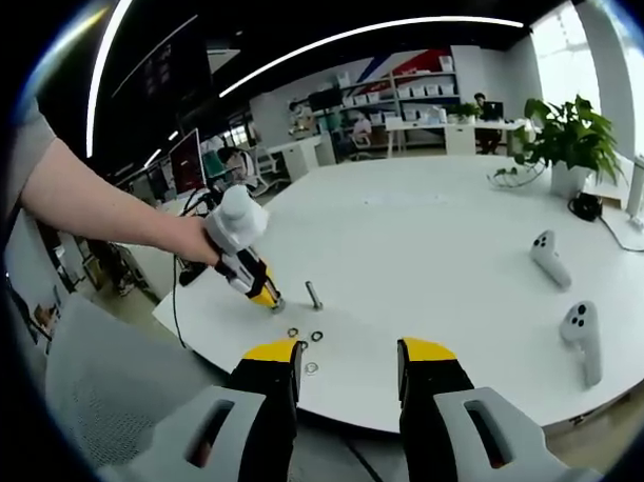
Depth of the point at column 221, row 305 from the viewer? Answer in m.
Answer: It's roughly 0.450 m from the lens.
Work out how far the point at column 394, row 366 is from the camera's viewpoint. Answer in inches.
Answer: The depth is 9.5 in.
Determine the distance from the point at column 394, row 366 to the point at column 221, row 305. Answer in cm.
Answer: Approximately 37.9 cm.
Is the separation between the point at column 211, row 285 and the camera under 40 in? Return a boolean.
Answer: true
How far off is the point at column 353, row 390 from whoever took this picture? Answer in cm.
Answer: Estimated at 23.0 cm.
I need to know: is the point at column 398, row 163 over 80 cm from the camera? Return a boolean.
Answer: true
